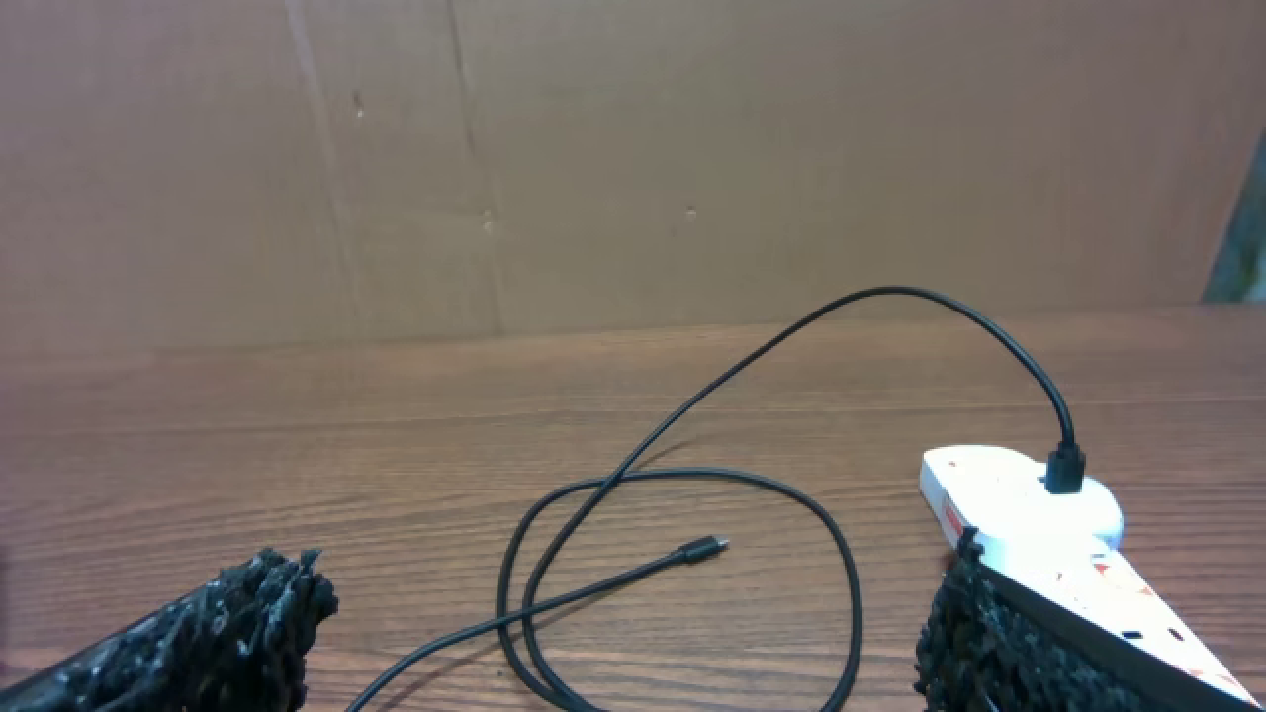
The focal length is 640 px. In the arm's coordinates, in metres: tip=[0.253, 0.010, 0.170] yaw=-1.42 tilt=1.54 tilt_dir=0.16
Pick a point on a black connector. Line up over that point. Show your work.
Black connector: pixel (1065, 463)
Where the gripper would land: below the image
Error right in the image ≈ 0.185 m
Error up in the image ≈ 0.163 m
Image right, in the arm's axes = (cos(yaw), sin(yaw)) = (cos(-1.42), sin(-1.42)) = (0.150, -0.989)
Image up, in the arm's axes = (-sin(yaw), cos(yaw)) = (0.989, 0.150)
Move = error right * image right + error up * image up = 0.185 * (0.150, -0.989) + 0.163 * (0.989, 0.150) = (0.189, -0.159) m
New position = tip + move = (0.253, 0.010) + (0.189, -0.159) = (0.442, -0.149) m
Distance to move = sqrt(0.189^2 + (-0.159)^2) = 0.247 m
Lined up before moving (within 0.02 m)? 0.247 >= 0.02, so no
